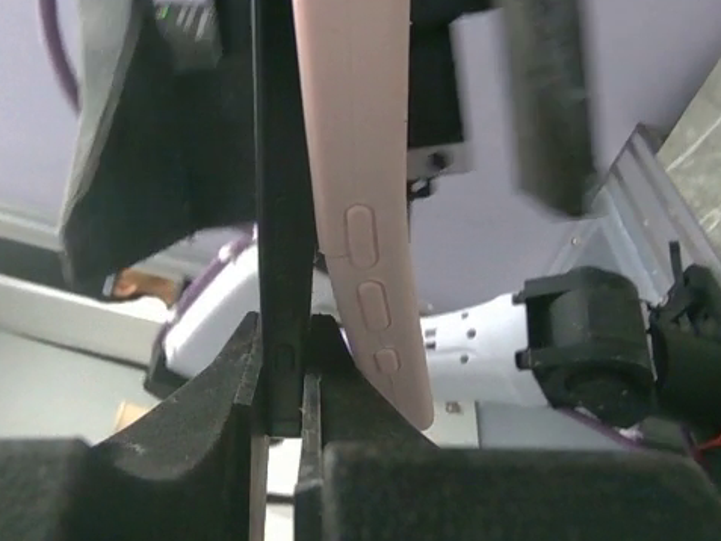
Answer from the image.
**Question:** In the actual world, the pink phone case at (354, 108) is how far from the spot at pixel (46, 139)? Answer in centimeters.
**Answer:** roughly 69.5 cm

**Question:** For my depth test, please say which of the spot at pixel (635, 73) and the pink phone case at (354, 108) is the farther object.
**Answer:** The spot at pixel (635, 73), by depth.

**Question:** Which of the spot at pixel (154, 505) and the spot at pixel (664, 34) is the camera farther from?
**Answer:** It's the spot at pixel (664, 34).

**Question:** camera to the spot at pixel (349, 157) distance pls
Answer in centimeters.
**Answer:** Estimated at 9.8 cm.

**Question:** The spot at pixel (115, 52) vs the spot at pixel (46, 139): is the first one nearer the camera?
**Answer:** yes

